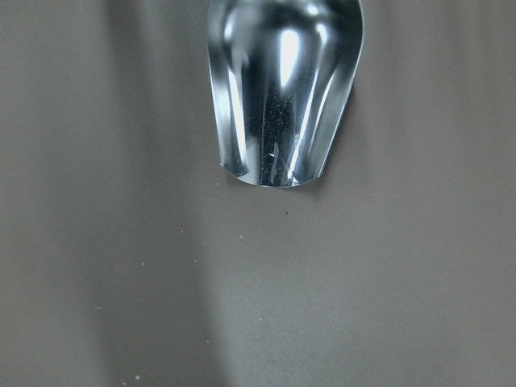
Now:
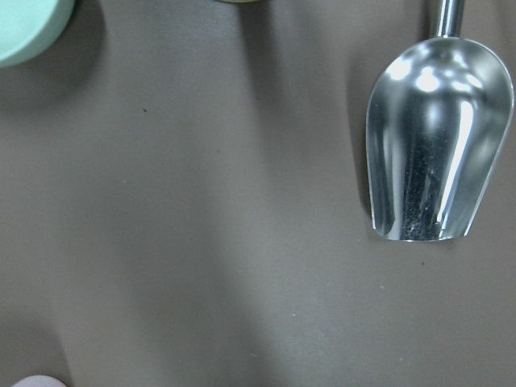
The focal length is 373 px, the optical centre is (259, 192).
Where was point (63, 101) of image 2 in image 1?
out of view
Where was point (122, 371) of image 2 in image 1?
out of view
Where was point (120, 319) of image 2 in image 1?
out of view
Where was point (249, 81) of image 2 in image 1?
out of view
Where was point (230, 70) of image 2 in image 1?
out of view
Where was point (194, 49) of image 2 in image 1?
out of view
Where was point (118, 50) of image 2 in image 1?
out of view
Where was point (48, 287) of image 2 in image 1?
out of view
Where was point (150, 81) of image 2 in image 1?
out of view
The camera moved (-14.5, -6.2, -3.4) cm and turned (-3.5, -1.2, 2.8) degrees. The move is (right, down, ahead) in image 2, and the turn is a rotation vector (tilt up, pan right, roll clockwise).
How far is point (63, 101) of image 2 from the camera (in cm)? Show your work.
Same point in image 1: out of view, so can't triangulate
Depth ≈ 29.4 cm
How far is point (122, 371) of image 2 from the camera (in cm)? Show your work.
Same point in image 1: out of view, so can't triangulate
Depth ≈ 32.1 cm
